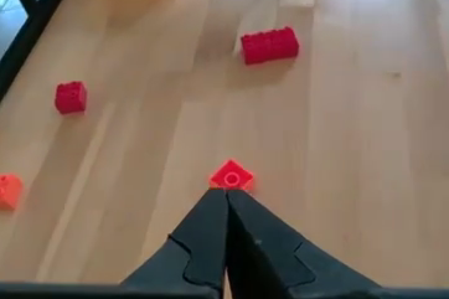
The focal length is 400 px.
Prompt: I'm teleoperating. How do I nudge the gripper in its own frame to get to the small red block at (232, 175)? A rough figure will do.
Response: right: 3 cm / down: 11 cm / forward: 25 cm

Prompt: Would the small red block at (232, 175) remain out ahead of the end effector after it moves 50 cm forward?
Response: no

